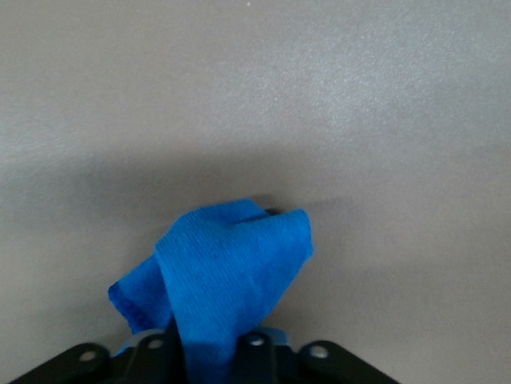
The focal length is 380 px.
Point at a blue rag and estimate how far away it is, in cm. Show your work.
Location: (228, 260)
Opposite edges: (180, 334), (301, 211)
Apparent size = sqrt((301 - 180)^2 + (334 - 211)^2) = 173 px
Physical size: about 5.8 cm
Distance from the camera = focal length * physical size / apparent size = 380 * 5.8 / 173 = 12.7 cm
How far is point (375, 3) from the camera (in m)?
0.138
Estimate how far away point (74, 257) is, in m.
0.155
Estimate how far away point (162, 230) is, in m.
0.152
